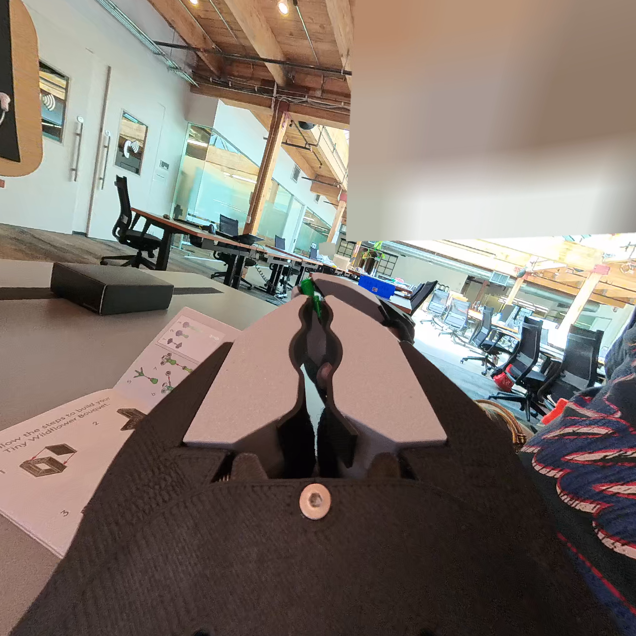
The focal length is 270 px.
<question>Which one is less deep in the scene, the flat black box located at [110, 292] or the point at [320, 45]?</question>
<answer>flat black box located at [110, 292]</answer>
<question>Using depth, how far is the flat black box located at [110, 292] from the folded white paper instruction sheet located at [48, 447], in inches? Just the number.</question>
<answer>10</answer>
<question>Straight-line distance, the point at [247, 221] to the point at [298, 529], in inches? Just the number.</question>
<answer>206</answer>
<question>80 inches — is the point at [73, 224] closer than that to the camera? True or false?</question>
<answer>False</answer>
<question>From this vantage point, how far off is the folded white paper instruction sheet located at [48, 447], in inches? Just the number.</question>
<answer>7</answer>
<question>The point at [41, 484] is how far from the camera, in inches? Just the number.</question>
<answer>6</answer>
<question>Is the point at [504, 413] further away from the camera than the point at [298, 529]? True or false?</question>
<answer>True</answer>
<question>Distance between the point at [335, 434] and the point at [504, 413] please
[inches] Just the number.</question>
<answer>9</answer>
